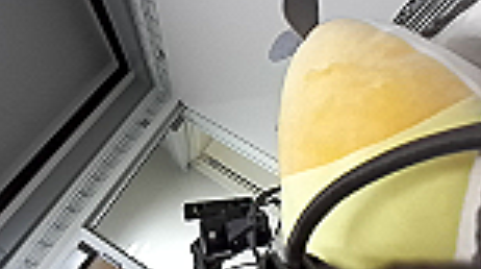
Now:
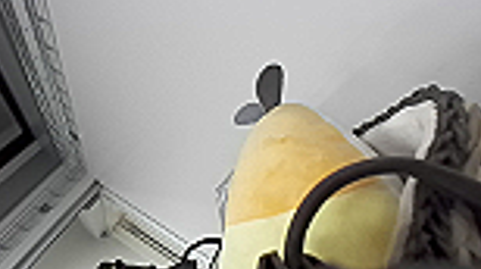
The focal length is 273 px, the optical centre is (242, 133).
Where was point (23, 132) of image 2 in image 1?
[119, 66]
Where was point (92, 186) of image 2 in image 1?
[177, 106]
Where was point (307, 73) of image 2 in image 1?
out of view
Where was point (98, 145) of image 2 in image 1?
[179, 59]
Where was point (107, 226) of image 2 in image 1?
[190, 158]
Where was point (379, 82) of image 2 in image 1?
out of view
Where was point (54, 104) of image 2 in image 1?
[143, 21]
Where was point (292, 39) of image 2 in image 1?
out of view
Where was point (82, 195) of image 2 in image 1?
[171, 114]
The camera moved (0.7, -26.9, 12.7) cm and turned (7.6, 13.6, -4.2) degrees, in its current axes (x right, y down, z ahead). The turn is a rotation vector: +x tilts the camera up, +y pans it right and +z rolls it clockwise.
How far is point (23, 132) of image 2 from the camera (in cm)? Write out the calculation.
Same point in image 1: (119, 66)
Lens distortion: small
Without the rotation = (119, 66) rotated by (-7.6, -13.6, 4.2) degrees = (40, 84)
Parallax in y = 84 − 132 = -48 px
Pixels from centre = 84 − 133 = -49 px
Depth = (focal length × move down − pixels from centre × move ahead) ÷ parallax = (273 × (-26.9) − (-49) × 12.7) ÷ (-48) = (-7343.7 − (-622.3)) ÷ (-48) = -6721.4 ÷ (-48) = 140.0 cm
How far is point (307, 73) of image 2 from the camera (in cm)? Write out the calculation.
Same point in image 1: out of view, so can't triangulate
Estimated depth ≈ 44.9 cm
